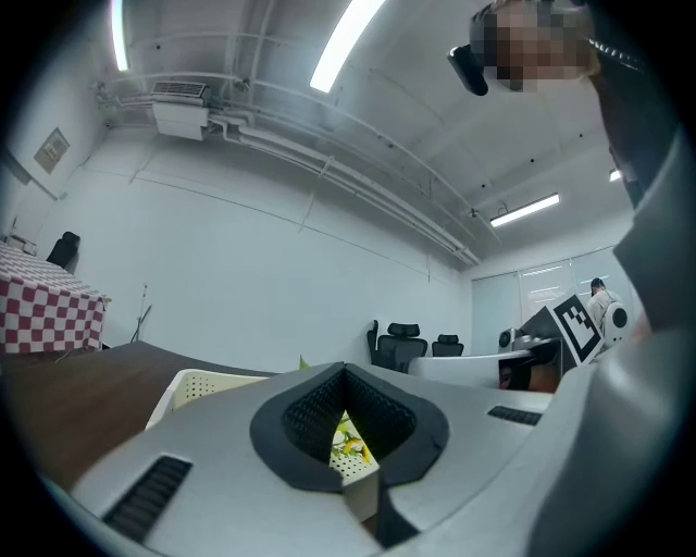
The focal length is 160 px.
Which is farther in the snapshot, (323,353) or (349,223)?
(349,223)

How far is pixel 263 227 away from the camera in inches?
67.46

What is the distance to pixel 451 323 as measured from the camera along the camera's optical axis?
2912 mm

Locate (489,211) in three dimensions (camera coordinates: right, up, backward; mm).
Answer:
(2892, 1336, -2571)

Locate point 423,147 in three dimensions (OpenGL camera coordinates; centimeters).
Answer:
(116.3, 198.2, -197.6)

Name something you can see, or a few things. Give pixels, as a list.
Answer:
- basket [200,385]

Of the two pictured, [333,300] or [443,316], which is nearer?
[333,300]

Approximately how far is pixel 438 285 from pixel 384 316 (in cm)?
150.8

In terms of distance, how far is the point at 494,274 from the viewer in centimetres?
276.0

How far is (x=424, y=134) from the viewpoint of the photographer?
1855mm

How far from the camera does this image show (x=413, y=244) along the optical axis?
9.354ft

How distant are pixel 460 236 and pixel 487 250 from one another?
704 millimetres

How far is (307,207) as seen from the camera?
2012 millimetres

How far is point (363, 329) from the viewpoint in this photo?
204.6cm

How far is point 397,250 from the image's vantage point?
260.8 centimetres

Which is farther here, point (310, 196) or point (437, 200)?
point (437, 200)

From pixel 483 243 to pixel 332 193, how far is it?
3497 mm

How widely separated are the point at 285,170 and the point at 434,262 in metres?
3.054
